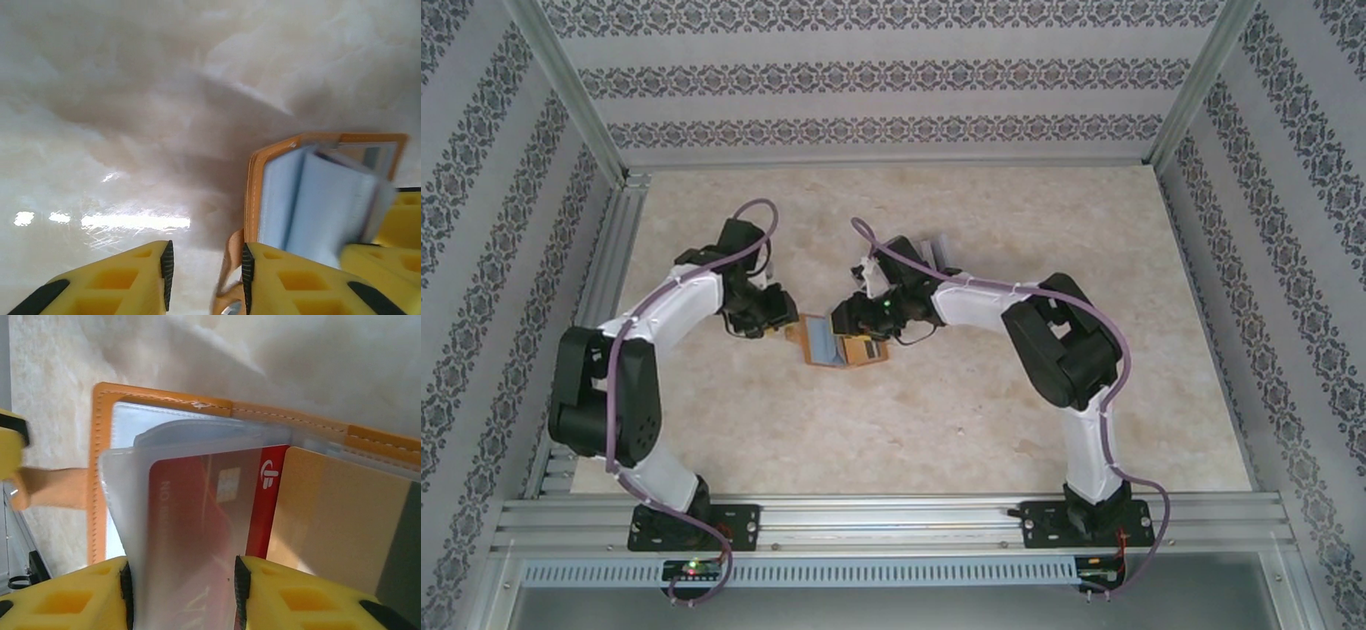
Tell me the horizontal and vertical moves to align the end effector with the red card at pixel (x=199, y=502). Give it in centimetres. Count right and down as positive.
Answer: (0.4, -2.5)
